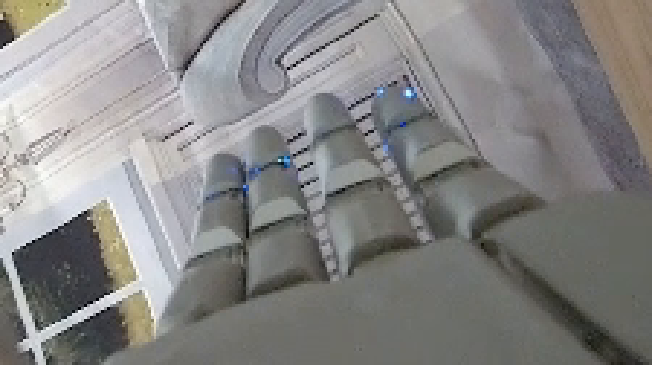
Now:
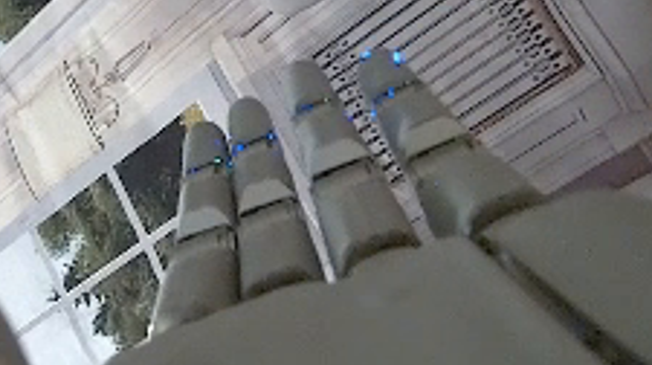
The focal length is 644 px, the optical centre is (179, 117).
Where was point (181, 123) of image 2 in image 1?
[87, 218]
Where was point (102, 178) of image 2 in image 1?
out of view
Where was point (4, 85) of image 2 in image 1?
out of view
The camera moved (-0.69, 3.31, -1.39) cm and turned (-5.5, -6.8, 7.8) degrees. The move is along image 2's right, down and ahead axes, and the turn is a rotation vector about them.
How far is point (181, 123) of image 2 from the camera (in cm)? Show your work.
Same point in image 1: (87, 218)
Lens distortion: small, but non-square pixels can throw off triangulation
Depth by eye ≈ 68.9 cm
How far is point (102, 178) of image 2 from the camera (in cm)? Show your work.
Same point in image 1: out of view, so can't triangulate
Depth by eye ≈ 72.8 cm
